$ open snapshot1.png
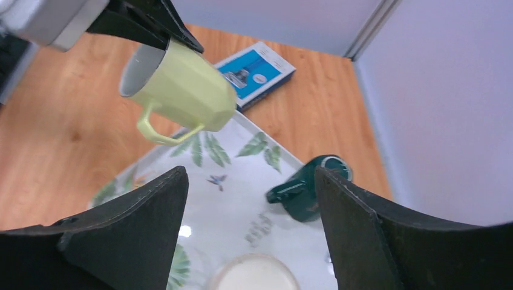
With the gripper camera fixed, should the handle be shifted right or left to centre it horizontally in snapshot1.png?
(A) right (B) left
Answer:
A
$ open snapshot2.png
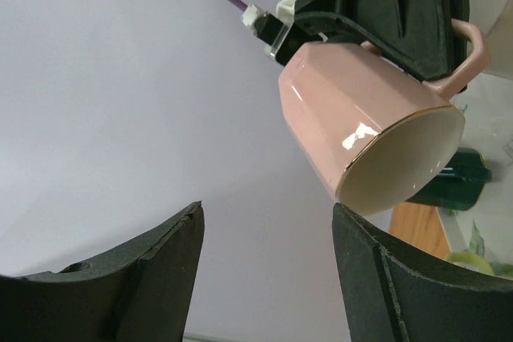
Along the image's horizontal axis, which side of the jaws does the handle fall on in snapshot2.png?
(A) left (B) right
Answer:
B
